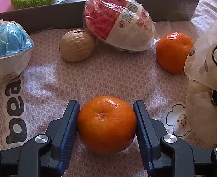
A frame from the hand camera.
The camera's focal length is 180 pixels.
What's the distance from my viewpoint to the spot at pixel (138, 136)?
10 cm
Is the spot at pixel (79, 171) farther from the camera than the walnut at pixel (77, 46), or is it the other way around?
The walnut at pixel (77, 46)
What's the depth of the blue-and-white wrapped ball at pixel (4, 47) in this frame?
10 cm
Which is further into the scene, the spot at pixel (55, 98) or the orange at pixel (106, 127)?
The spot at pixel (55, 98)
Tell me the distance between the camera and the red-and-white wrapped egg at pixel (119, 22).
14 cm
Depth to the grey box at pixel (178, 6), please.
20 cm
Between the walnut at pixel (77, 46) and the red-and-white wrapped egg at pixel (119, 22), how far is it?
4 cm
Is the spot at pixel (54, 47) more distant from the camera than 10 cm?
Yes
